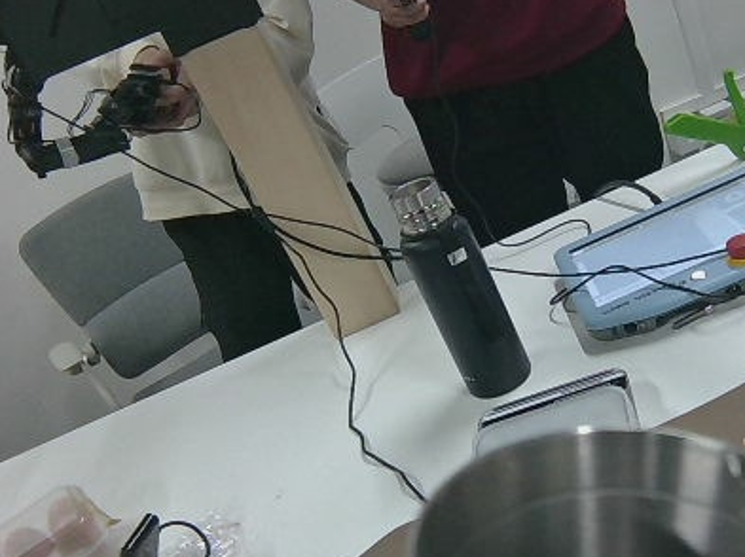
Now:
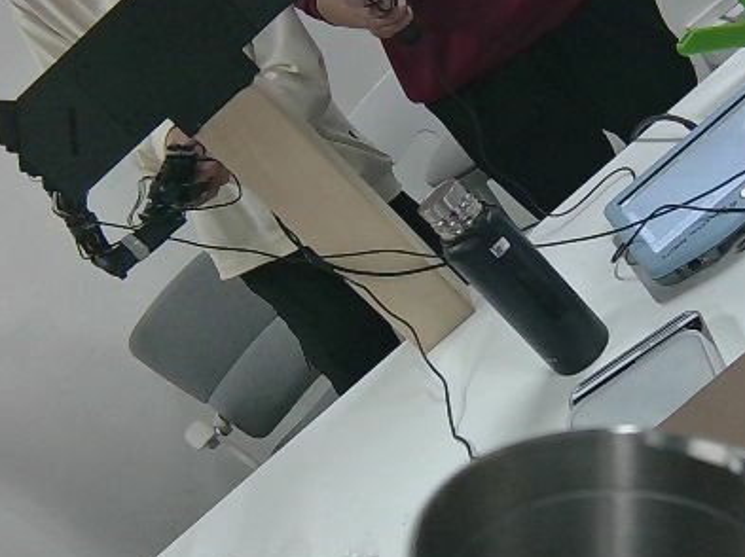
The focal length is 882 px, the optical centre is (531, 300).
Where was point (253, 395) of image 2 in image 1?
[131, 333]
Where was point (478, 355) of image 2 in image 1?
[394, 354]
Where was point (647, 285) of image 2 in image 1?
[579, 334]
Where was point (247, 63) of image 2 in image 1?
[255, 4]
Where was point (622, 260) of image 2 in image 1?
[560, 305]
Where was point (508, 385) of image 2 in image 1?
[418, 391]
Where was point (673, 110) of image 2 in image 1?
[642, 181]
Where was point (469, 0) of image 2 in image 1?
[479, 19]
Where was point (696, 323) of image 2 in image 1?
[622, 381]
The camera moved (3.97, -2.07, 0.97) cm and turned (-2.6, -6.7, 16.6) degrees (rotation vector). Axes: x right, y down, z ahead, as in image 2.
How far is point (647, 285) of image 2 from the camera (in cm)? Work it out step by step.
In image 1: (579, 334)
Lens distortion: small
Without the rotation = (579, 334) rotated by (2.6, 6.7, -16.6) degrees = (684, 264)
Parallax in x = 684 - 647 = 37 px
Pixels from centre = 684 - 531 = 153 px
Depth = (focal length * move right - pixels from centre * move ahead) / parallax = (882 * 3.97 - 153 * 0.97) / 37 = (3501.54 - 148.41) / 37 = 3353.13 / 37 = 90.6 cm
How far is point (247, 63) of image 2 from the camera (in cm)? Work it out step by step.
In image 1: (255, 4)
Lens distortion: small
Without the rotation = (255, 4) rotated by (2.6, 6.7, -16.6) degrees = (284, 46)
Parallax in x = 284 - 247 = 37 px
Pixels from centre = 284 - 531 = -247 px
Depth = (focal length * move right - pixels from centre * move ahead) / parallax = (882 * 3.97 - (-247) * 0.97) / 37 = (3501.54 - (-239.59)) / 37 = 3741.13 / 37 = 101.1 cm
